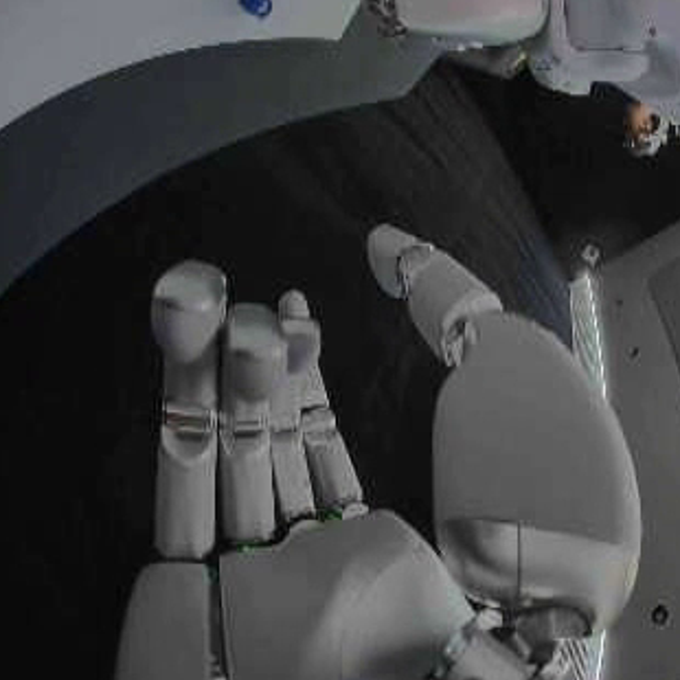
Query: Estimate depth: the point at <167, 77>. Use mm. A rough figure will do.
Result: 180
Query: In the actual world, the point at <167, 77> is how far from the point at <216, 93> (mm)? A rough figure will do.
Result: 68
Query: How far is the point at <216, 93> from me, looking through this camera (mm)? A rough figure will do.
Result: 241
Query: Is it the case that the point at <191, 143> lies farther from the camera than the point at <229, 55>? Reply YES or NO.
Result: YES
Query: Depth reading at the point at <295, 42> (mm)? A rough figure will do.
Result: 259
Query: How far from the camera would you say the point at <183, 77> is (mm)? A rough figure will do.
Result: 193
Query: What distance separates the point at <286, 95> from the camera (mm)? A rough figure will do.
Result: 341
